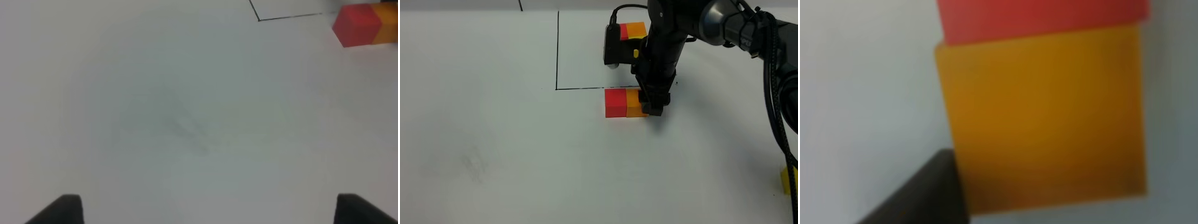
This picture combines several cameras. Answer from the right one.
the depth at the orange cube at (1047, 117)? Tell me briefly. Roughly 98 millimetres.
The orange cube at (1047, 117): how far above or below the gripper axis, as the wrist camera sees it? Tell me briefly. 23 millimetres up in the wrist view.
How far should the hand move laterally to line up with the orange cube at (1047, 117)? Tell me briefly. 6 millimetres to the left.
